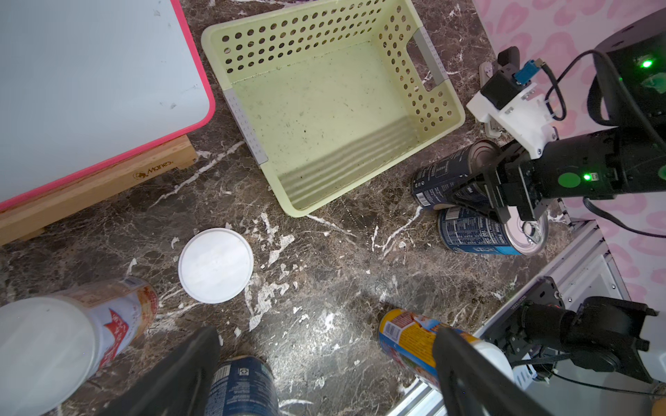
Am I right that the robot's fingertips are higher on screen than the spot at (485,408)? yes
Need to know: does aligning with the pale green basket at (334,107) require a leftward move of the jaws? no
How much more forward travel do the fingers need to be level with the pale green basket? 331 mm
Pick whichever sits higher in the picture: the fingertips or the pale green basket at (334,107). the pale green basket at (334,107)
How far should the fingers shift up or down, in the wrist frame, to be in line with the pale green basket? up 53 mm
